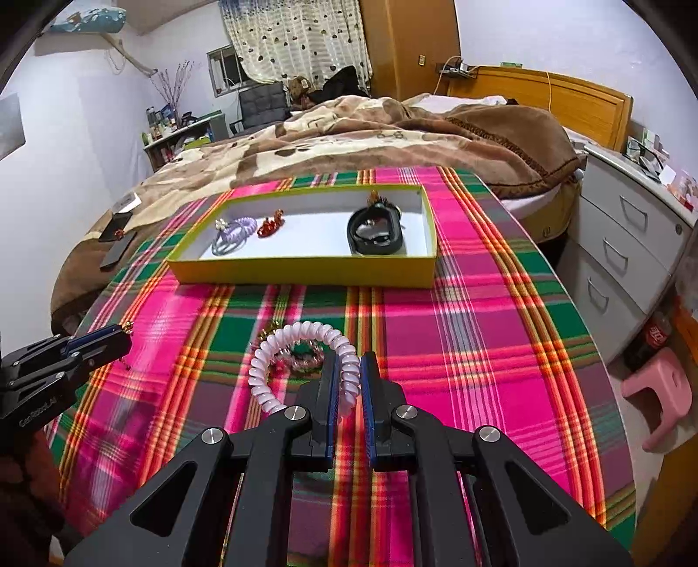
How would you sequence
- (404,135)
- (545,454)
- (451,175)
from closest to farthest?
(545,454) → (451,175) → (404,135)

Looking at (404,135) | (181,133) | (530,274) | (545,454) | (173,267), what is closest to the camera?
(545,454)

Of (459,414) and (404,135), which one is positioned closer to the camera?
(459,414)

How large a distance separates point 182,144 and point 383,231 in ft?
8.458

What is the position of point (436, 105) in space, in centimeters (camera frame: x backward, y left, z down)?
(-123.1, -52.1, -109.7)

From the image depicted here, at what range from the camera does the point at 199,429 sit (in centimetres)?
14.8

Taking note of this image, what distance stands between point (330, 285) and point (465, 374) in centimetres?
13.5

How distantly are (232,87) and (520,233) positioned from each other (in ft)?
9.401

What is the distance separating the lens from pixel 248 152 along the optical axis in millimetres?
880

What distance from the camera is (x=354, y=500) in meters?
0.112

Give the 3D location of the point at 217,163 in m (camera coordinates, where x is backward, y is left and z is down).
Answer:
(-0.864, 0.503, -0.499)

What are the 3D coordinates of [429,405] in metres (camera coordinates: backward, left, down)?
(-0.149, -0.050, 0.069)

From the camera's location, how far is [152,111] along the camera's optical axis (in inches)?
64.36

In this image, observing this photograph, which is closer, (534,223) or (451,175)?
(451,175)

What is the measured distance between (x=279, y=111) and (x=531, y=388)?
2.647 metres

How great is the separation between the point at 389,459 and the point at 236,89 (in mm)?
2962

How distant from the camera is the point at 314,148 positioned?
78.1 centimetres

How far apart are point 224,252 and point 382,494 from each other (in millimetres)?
295

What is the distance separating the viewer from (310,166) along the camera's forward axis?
26.61 inches

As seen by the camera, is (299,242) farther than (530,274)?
Yes

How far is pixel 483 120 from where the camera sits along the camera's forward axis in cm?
70.7

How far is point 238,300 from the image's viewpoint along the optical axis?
0.781 feet

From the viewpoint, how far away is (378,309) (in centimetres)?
21.1
